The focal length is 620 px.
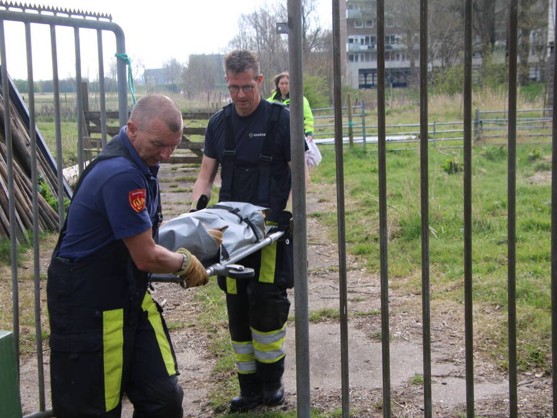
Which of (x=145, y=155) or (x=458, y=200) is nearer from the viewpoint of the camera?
(x=145, y=155)

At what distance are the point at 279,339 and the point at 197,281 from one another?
1143mm

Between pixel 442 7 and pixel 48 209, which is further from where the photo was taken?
pixel 442 7

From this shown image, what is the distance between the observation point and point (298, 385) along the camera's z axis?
2.87m

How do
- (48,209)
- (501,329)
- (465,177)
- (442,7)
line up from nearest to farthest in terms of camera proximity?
(465,177), (501,329), (48,209), (442,7)

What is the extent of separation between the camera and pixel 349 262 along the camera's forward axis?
718 cm

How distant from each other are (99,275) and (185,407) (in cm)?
146

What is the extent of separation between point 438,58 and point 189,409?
31435 millimetres

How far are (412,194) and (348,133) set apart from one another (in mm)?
9582

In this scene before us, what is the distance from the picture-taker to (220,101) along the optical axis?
82.3 ft

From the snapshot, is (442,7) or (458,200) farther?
(442,7)

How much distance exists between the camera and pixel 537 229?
7574 millimetres

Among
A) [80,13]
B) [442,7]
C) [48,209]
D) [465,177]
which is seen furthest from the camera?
[442,7]

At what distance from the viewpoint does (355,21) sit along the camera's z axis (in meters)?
42.3

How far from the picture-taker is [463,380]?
393 cm

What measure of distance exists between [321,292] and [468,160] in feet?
12.2

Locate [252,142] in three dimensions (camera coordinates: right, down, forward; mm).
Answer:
(-156, -396, 3745)

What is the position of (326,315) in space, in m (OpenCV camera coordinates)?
(0.41, 0.91, 5.31)

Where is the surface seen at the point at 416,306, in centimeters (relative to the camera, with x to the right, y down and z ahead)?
(120, 85, 542)

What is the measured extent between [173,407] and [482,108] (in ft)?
61.8

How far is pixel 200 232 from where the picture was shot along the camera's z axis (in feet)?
9.72

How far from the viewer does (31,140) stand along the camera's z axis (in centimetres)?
309

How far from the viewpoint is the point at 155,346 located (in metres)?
2.80
